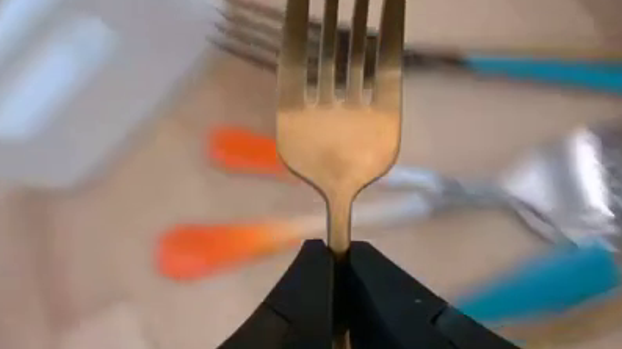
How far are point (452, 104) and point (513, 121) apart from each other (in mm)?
21

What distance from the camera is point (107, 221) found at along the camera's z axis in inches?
8.69

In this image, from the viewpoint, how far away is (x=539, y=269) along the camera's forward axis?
15.6cm

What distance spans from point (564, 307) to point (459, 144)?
0.06 meters

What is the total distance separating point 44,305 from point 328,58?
189 mm

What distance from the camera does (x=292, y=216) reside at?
0.622ft

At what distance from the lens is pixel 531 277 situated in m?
0.16

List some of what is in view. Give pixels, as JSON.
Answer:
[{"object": "gold fork", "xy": [342, 75]}]

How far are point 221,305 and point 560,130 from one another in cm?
13.3

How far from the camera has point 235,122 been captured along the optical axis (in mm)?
208

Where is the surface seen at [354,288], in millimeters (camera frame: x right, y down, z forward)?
(8, 20, 91)

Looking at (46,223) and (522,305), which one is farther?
(46,223)

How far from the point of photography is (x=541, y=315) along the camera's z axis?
15.4 cm

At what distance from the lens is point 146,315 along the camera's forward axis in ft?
0.67

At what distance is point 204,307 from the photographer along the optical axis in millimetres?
195

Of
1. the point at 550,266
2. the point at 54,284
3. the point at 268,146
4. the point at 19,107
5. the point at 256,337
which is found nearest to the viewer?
the point at 256,337

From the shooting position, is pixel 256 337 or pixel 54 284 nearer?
pixel 256 337

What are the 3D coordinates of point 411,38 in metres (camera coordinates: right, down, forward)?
(0.037, -0.050, 0.189)
